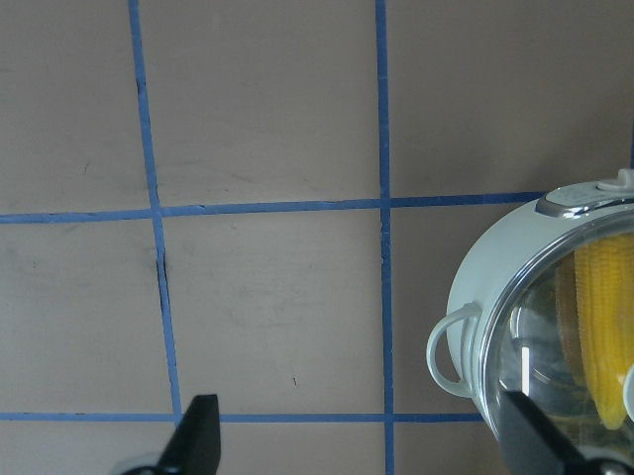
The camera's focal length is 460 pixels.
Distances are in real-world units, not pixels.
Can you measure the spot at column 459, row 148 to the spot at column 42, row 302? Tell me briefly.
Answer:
~481 millimetres
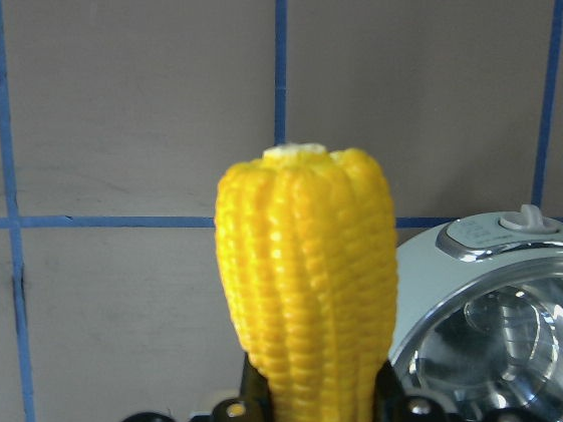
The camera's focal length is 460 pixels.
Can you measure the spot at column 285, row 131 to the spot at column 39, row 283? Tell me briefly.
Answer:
~268 millimetres
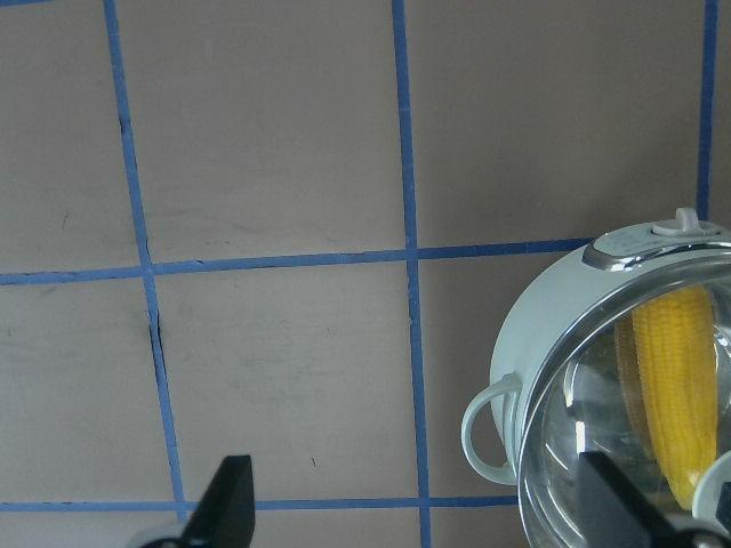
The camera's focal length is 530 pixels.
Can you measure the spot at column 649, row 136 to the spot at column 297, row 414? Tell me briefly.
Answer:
~389 millimetres
